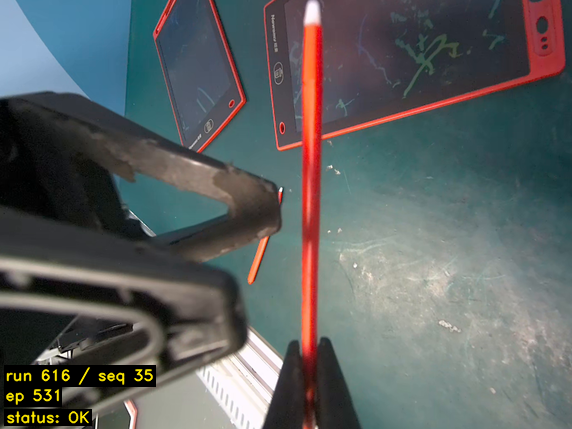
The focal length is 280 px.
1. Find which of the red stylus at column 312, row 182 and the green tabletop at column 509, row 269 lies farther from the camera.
The green tabletop.
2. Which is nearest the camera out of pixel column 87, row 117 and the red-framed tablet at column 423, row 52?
Pixel column 87, row 117.
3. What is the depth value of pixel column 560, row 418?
Roughly 159 mm.
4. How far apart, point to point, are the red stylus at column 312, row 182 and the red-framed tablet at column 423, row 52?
Roughly 182 mm.
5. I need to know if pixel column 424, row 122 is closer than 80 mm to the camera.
Nope.
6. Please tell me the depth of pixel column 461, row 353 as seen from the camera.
Roughly 192 mm.
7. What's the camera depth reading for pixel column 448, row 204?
Roughly 190 mm.
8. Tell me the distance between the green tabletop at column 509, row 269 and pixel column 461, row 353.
Roughly 65 mm.
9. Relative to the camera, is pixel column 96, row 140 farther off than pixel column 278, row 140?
Nope.
